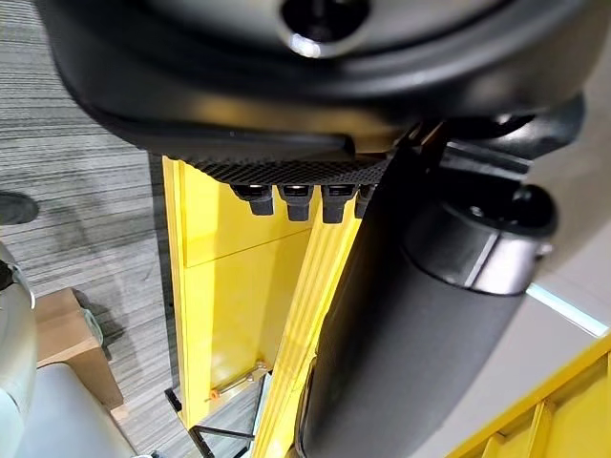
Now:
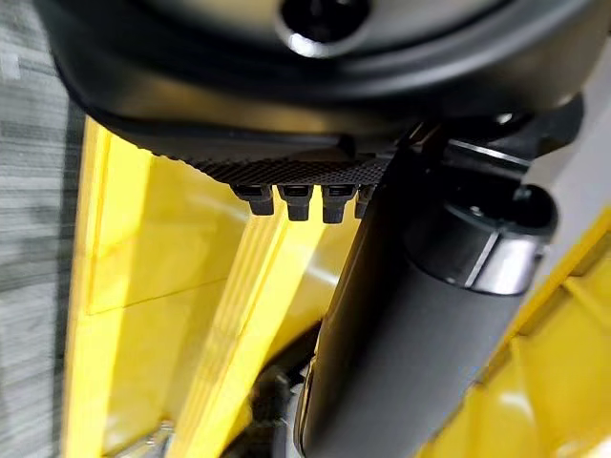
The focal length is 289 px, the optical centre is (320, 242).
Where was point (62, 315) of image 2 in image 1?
[166, 268]
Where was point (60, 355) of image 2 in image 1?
[170, 303]
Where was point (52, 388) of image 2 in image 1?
[166, 331]
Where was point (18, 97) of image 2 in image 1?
hidden
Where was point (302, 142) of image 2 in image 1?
on the gripper
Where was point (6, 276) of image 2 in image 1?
[115, 235]
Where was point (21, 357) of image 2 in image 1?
[138, 305]
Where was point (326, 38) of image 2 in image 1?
on the gripper
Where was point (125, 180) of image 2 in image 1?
hidden
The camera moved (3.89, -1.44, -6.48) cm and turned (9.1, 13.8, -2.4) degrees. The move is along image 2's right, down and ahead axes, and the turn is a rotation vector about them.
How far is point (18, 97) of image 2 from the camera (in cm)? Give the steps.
In image 1: hidden, so can't triangulate
Depth by eye ~ 51.9 cm
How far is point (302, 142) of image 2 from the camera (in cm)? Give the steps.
In image 1: it moves with the camera, so can't triangulate
Depth by eye ~ 5.5 cm
